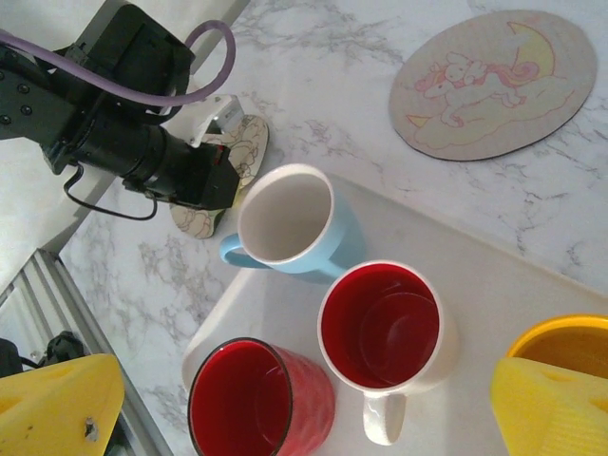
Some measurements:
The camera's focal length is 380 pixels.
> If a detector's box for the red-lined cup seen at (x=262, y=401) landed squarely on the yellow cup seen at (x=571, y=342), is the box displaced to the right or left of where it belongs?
right
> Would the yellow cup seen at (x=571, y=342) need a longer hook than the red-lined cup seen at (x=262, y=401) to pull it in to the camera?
no
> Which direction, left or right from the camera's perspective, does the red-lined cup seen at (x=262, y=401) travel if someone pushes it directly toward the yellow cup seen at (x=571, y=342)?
right
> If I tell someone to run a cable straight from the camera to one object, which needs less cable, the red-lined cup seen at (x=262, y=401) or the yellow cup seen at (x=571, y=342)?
the yellow cup
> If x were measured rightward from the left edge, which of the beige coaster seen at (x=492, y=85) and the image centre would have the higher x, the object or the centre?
the object
